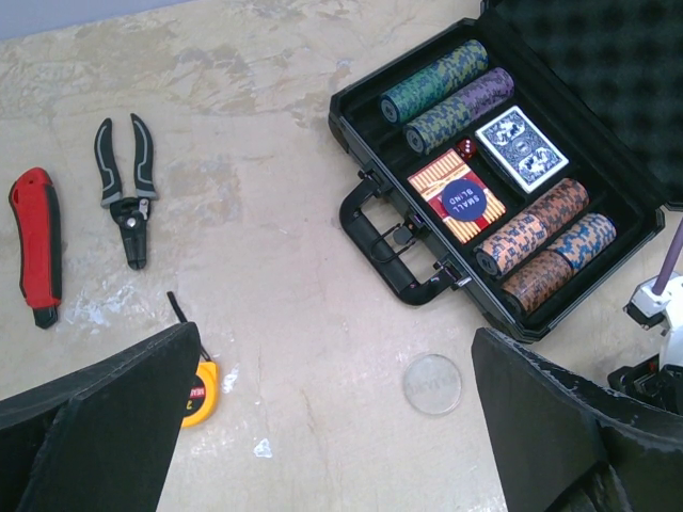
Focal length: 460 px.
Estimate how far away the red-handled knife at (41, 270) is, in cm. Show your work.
True size ≈ 16.0 cm
Edges: (29, 170), (49, 327)
Size in the image = √((49 - 29)² + (327 - 170)²) = 158 px
Distance from the camera = focal length · true size / size in the image = 460 · 16.0 / 158 = 46.6 cm
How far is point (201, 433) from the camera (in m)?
0.425
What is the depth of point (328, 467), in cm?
42.6
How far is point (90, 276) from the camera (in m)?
0.456
